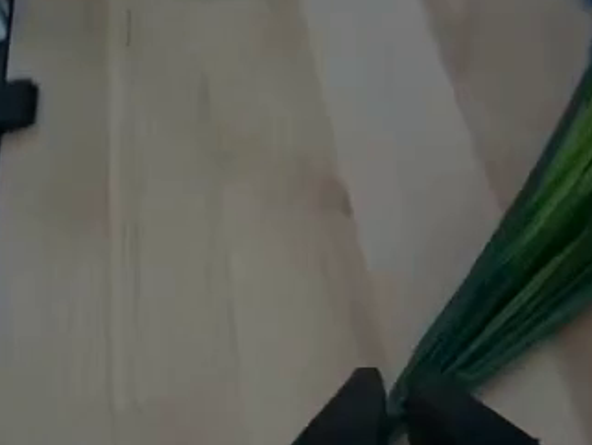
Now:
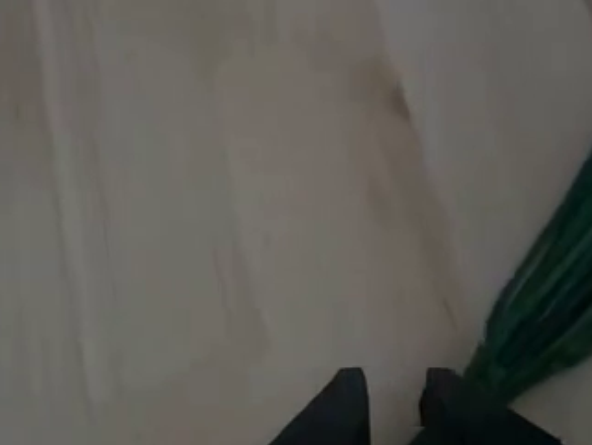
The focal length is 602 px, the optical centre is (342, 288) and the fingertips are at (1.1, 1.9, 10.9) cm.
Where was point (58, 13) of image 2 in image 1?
[125, 146]
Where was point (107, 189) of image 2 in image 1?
[144, 263]
